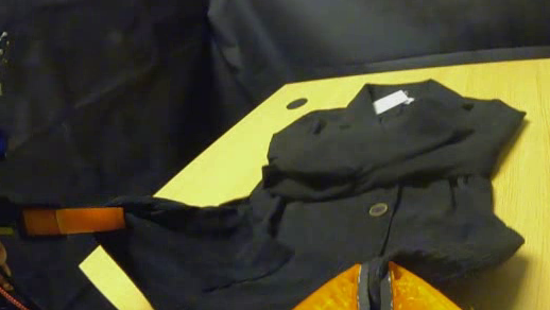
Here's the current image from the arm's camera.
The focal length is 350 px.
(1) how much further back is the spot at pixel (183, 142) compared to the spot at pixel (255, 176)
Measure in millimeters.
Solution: About 665 mm.
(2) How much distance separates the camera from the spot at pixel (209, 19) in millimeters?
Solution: 1209 mm or so.
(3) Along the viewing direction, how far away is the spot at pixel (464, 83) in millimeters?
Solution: Looks like 566 mm.
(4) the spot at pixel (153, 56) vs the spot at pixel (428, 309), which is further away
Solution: Looks like the spot at pixel (153, 56).
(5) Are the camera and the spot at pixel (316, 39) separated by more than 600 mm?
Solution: yes
